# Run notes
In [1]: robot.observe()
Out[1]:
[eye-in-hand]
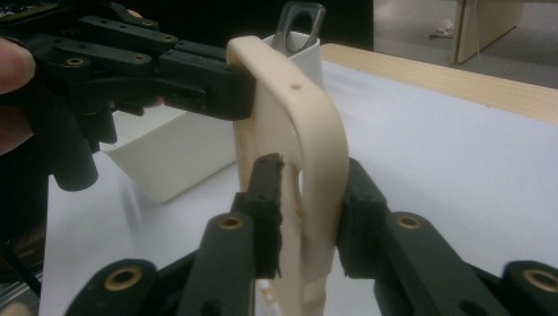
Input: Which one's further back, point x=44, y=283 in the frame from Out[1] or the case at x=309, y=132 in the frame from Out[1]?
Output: point x=44, y=283 in the frame from Out[1]
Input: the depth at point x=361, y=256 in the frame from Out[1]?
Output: 7.6cm
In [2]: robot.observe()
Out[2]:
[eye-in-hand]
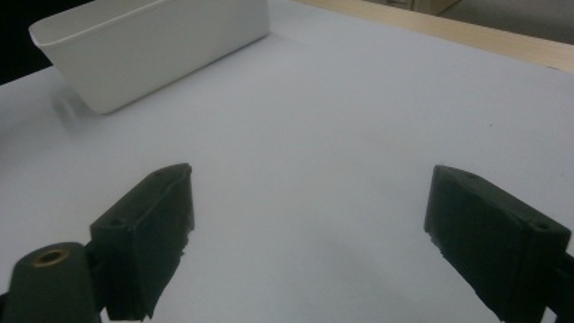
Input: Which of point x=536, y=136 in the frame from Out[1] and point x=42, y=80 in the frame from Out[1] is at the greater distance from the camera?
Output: point x=536, y=136 in the frame from Out[1]
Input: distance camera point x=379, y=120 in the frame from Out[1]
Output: 35.4cm
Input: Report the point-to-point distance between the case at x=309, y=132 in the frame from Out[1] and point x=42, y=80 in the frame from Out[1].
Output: 12.5cm
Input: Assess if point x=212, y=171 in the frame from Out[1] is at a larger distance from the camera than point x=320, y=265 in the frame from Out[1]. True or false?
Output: true
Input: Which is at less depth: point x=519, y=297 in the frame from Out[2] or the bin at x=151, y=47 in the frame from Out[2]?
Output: point x=519, y=297 in the frame from Out[2]
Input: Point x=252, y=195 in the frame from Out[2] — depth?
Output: 25.0cm
